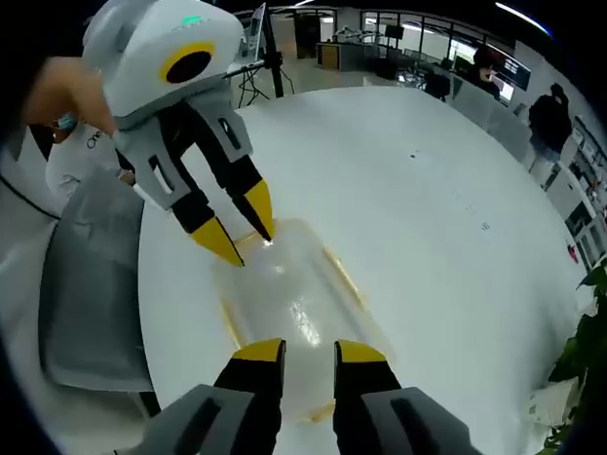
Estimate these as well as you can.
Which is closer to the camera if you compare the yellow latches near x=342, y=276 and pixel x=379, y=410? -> Pixel x=379, y=410.
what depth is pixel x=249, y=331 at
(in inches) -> 8.3 in.
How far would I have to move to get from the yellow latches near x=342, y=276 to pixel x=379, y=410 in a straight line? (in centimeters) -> 20.4 cm.
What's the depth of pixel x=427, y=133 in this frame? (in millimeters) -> 450 mm.
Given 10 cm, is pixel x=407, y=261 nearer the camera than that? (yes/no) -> No.
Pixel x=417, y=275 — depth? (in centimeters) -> 23.6 cm.
